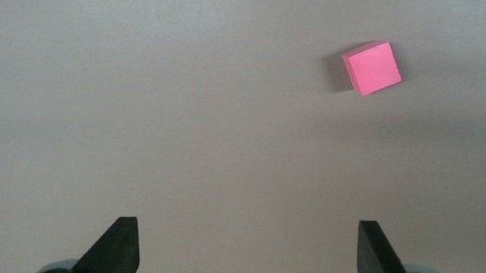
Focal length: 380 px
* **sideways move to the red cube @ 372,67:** 151mm right
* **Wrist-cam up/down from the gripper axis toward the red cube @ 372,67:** up
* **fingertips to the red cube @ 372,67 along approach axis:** 368mm
